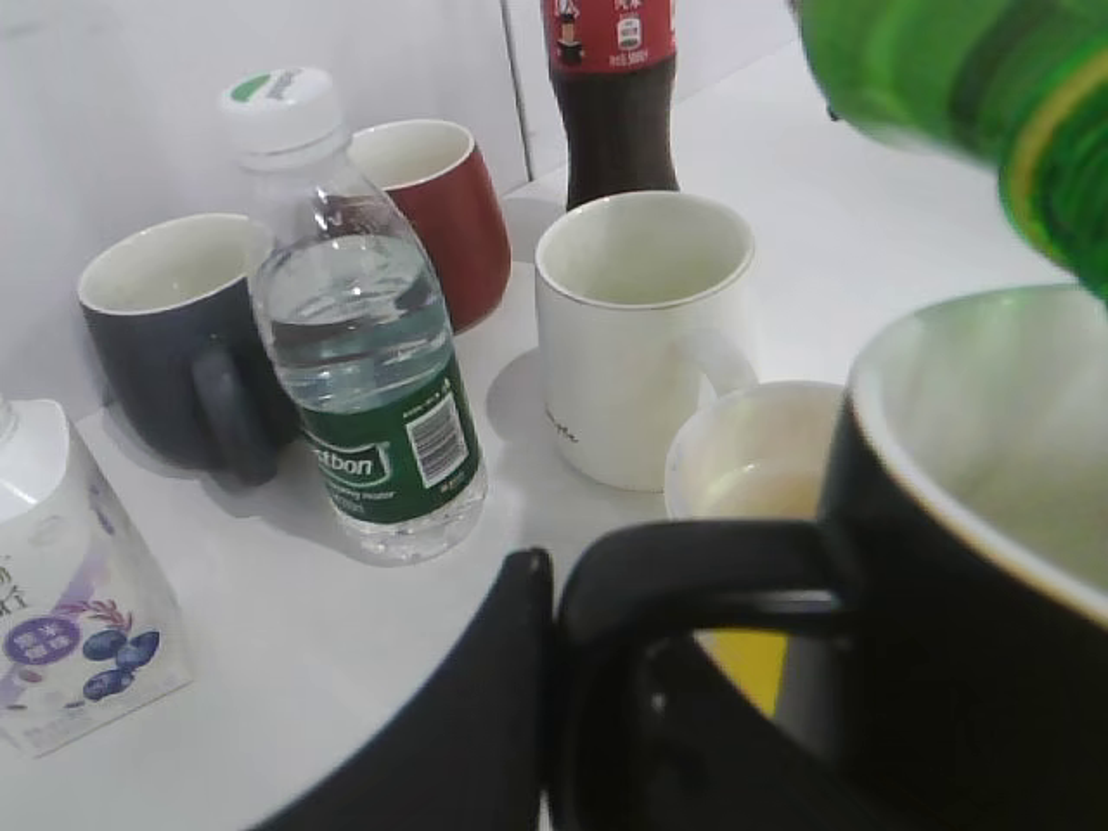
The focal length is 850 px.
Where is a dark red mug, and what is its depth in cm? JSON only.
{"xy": [435, 208], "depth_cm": 39.0}
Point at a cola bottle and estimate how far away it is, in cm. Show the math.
Pixel: (615, 89)
Edge pixels: (558, 105), (670, 100)
Size in pixels = √((670 - 558)² + (105 - 100)²) = 112 px
True size ≈ 5.3 cm
Distance = focal length × true size / size in pixels = 850 × 5.3 / 112 = 40.2 cm
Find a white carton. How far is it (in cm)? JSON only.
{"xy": [78, 591], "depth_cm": 25.2}
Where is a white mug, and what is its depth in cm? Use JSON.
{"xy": [641, 331], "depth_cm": 28.7}
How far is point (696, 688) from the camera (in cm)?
8.1
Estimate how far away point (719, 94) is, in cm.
61.7
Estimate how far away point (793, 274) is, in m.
0.433
